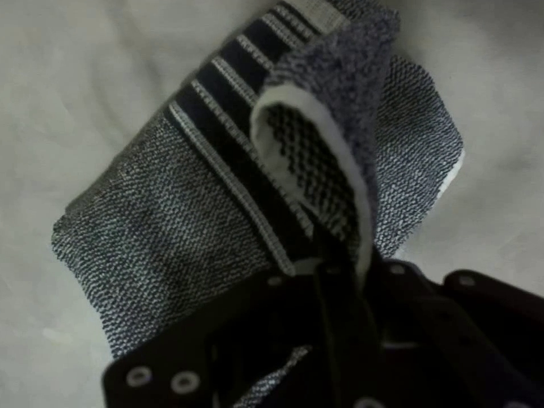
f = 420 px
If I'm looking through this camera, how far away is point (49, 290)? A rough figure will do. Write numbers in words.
Thirty-one centimetres
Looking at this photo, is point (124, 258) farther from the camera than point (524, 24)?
No
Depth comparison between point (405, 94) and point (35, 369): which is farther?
Point (35, 369)
